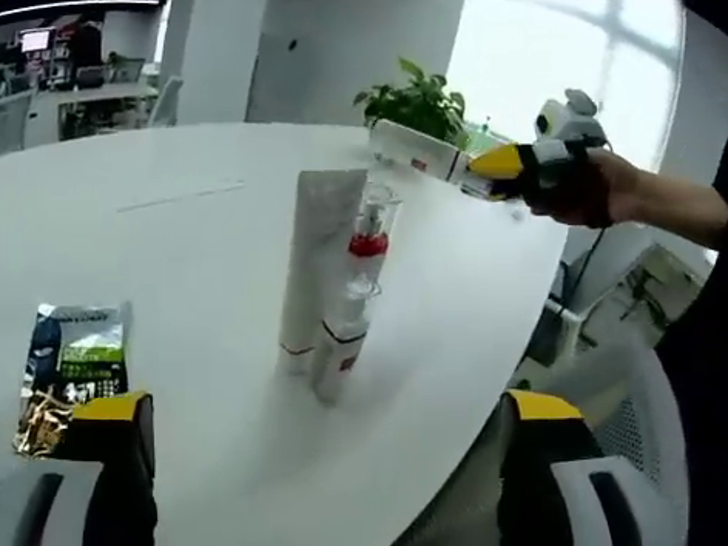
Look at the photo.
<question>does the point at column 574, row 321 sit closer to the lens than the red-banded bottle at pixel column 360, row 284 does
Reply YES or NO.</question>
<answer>NO.</answer>
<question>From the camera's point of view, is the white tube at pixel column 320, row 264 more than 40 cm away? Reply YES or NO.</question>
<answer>NO.</answer>
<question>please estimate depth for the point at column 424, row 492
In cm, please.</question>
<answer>Approx. 22.2 cm.</answer>
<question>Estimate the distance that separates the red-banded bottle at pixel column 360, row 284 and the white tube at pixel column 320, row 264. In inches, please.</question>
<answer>Approx. 1.2 in.</answer>
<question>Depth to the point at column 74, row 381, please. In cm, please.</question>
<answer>Approx. 19.1 cm.</answer>
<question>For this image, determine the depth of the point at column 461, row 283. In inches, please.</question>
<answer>Approx. 20.5 in.</answer>
